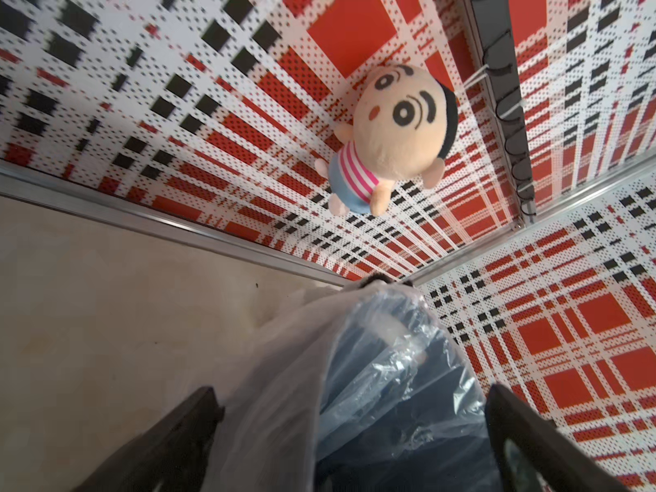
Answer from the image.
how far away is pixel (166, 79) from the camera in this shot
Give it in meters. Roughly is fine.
0.30
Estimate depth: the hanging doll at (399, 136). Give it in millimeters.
268
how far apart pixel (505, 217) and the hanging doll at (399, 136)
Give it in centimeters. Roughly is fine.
59
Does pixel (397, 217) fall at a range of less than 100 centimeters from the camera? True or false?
true
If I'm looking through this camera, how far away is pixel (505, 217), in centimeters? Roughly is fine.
70
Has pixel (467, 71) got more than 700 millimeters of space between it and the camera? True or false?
false
